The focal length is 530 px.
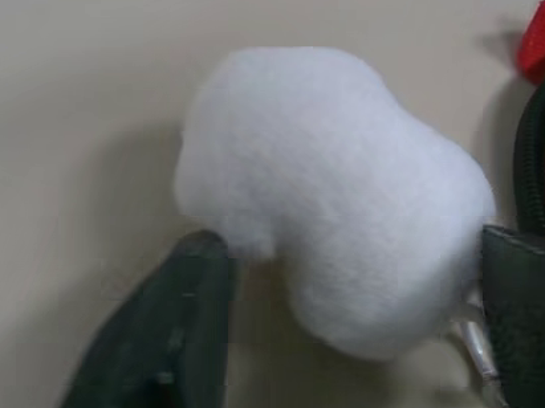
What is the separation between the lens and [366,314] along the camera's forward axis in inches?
3.49

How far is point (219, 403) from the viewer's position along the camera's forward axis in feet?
0.266

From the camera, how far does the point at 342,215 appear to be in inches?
3.38

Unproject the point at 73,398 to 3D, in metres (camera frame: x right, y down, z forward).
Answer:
(-0.023, 0.023, 0.064)

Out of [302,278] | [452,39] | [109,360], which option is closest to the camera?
[109,360]

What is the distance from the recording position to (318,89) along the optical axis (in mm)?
93

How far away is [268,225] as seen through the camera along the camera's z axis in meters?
0.092

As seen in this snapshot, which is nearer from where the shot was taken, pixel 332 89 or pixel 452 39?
pixel 332 89

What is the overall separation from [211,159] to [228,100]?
0.037ft

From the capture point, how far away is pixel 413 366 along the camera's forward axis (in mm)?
112

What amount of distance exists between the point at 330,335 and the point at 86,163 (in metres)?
0.068

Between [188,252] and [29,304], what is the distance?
44mm

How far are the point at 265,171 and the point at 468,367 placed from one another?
2.61 inches

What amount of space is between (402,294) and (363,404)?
0.032 meters

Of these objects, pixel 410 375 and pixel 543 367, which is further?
pixel 410 375

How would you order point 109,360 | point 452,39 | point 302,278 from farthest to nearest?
point 452,39
point 302,278
point 109,360

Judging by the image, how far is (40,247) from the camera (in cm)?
11.3

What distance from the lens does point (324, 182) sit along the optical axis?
0.283 ft

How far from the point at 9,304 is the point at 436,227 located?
0.272ft

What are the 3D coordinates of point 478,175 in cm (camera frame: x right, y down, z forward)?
(4.0, -0.6, 10.1)

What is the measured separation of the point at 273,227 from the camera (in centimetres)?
9.2

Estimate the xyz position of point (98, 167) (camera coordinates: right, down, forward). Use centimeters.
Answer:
(-3.9, -0.8, 12.2)
